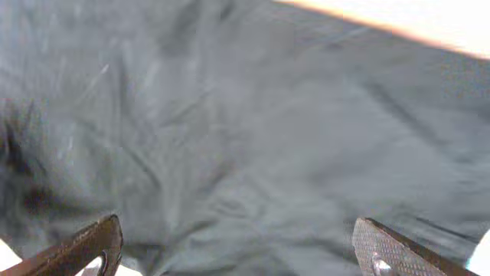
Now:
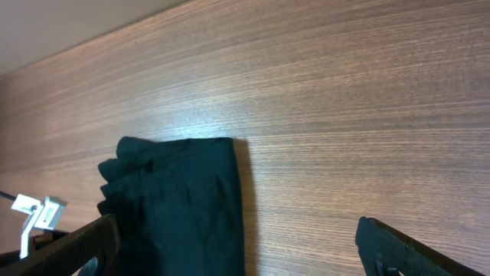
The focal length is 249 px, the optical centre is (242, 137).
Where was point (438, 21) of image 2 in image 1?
out of view
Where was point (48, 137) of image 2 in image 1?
out of view
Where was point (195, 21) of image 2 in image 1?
out of view
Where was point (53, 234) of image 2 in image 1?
out of view
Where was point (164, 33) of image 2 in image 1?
out of view
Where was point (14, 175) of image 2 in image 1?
out of view
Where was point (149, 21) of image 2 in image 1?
out of view
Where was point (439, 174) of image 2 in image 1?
out of view
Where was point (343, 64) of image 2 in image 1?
out of view
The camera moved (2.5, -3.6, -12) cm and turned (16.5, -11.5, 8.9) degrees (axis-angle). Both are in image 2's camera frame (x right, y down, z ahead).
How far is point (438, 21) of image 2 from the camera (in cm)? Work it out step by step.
In image 1: out of view, so can't triangulate
Depth: about 25.7 cm
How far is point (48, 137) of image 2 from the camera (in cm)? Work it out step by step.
In image 1: out of view, so can't triangulate
Depth: about 55.4 cm
